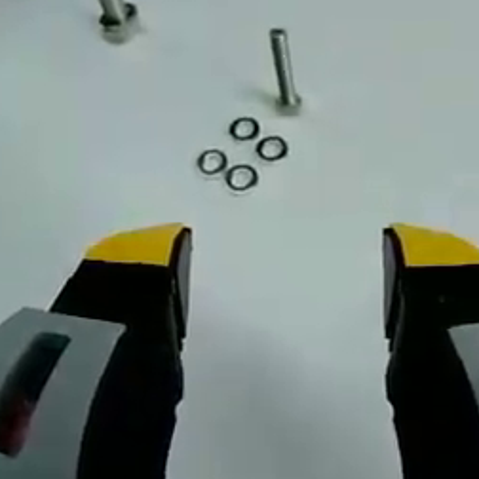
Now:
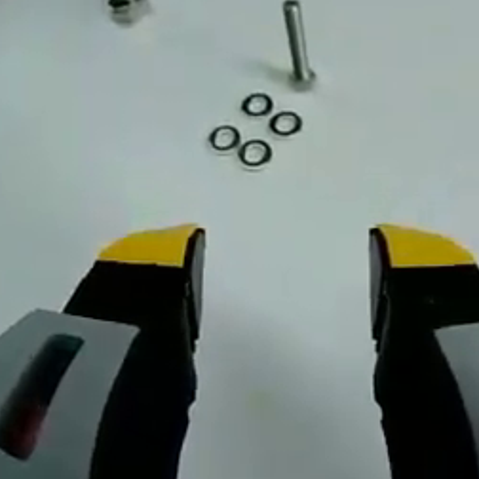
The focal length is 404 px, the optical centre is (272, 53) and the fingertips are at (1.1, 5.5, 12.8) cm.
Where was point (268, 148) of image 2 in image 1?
[254, 173]
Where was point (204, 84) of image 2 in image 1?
[193, 104]
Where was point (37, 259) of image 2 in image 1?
[29, 271]
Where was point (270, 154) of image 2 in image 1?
[257, 179]
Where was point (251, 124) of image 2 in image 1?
[238, 148]
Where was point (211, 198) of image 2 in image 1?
[200, 218]
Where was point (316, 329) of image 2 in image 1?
[312, 345]
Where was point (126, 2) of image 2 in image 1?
[116, 22]
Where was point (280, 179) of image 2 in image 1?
[267, 203]
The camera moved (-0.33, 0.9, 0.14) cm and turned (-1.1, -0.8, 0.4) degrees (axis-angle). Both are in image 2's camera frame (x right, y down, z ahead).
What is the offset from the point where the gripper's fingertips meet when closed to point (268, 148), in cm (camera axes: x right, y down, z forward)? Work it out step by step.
In image 1: (254, 173)
Lens distortion: too large to triangulate
Depth ≈ 20.8 cm
Right of the camera = (x - centre x) · depth / focal length = (268 - 272) · 20.8 / 404 = -0.2 cm
Down from the camera = (y - centre y) · depth / focal length = (148 - 53) · 20.8 / 404 = 4.9 cm
From the fingertips = (right, down, depth) - fingertips = (-0.2, 4.9, 20.8) - (1.1, 5.5, 12.8) = (-1.3, -0.6, 8.0) cm
Between the fingers? no
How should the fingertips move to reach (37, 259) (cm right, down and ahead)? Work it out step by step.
In image 1: (29, 271)
Lens distortion: too large to triangulate
Depth ≈ 17.1 cm
Right of the camera ≈ -12.9 cm
Down from the camera ≈ 11.2 cm
From the fingertips = (right, down, depth) - fingertips = (-12.9, 11.2, 17.1) - (1.1, 5.5, 12.8) = (-14.0, 5.7, 4.3) cm
Between the fingers? no
